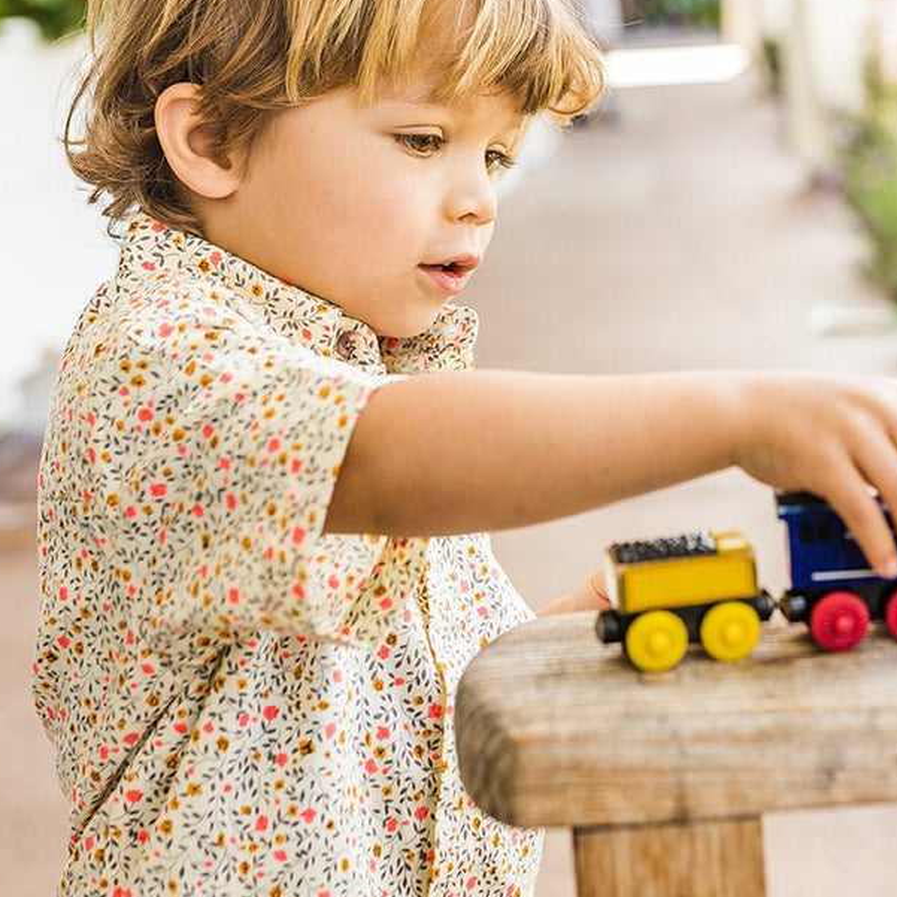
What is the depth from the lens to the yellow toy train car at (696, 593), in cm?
95.3
